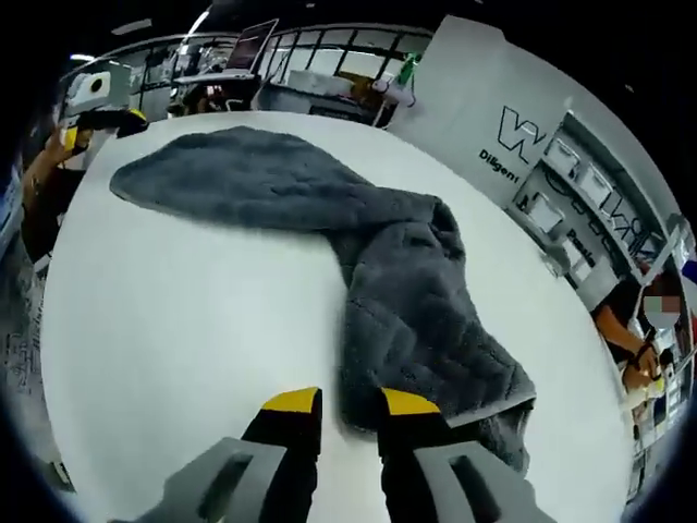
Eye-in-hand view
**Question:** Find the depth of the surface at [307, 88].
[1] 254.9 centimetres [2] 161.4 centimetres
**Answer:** [2]

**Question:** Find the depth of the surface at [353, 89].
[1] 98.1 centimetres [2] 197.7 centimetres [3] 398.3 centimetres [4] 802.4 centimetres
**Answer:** [2]

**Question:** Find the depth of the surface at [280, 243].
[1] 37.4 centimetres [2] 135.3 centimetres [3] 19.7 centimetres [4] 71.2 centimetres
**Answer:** [3]

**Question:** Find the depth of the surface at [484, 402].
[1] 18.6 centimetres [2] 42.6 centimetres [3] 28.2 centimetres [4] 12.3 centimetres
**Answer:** [4]

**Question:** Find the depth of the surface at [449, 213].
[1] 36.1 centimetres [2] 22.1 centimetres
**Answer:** [2]

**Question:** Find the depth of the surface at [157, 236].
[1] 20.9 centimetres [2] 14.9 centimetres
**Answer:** [2]

